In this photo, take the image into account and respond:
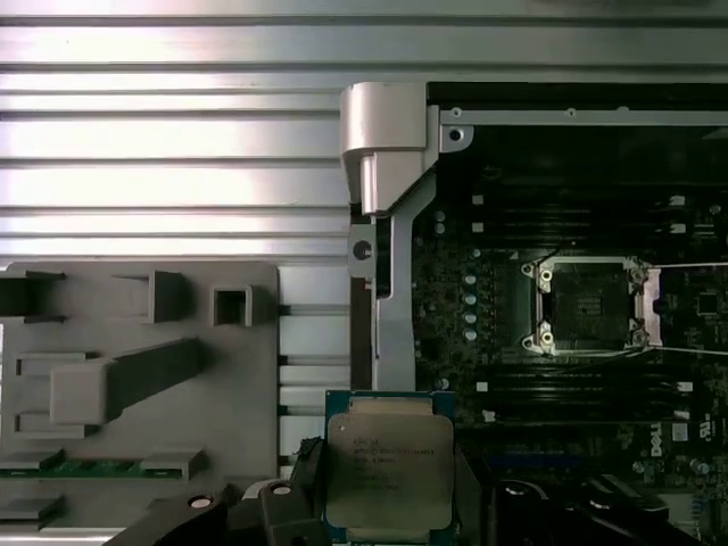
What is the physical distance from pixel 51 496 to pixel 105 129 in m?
0.295

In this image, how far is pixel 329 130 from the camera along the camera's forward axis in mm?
366

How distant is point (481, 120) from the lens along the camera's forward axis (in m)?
0.194

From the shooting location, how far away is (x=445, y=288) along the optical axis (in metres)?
0.340

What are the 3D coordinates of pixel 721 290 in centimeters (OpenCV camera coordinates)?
(27.5, 1.0, 34.1)

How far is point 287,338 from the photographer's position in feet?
1.180

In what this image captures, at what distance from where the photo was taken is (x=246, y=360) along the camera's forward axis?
1.163ft

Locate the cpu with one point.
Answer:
(389, 472)

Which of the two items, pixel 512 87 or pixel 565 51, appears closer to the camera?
pixel 512 87

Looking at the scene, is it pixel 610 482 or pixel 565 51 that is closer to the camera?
pixel 610 482

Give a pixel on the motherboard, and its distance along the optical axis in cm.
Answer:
(489, 341), 33.8 cm

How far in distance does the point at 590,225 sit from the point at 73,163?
415 millimetres

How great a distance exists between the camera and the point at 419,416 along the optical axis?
15.1 cm

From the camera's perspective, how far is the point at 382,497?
0.490ft

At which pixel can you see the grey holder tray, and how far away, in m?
[138,375], 0.254 m

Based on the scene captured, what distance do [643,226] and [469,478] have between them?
29.4 cm

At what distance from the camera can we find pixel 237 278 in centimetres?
35.8

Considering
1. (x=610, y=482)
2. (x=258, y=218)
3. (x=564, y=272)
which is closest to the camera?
(x=610, y=482)

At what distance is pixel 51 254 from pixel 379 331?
12.28 inches

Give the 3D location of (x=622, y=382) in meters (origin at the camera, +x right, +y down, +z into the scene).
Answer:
(0.195, 0.079, 0.335)
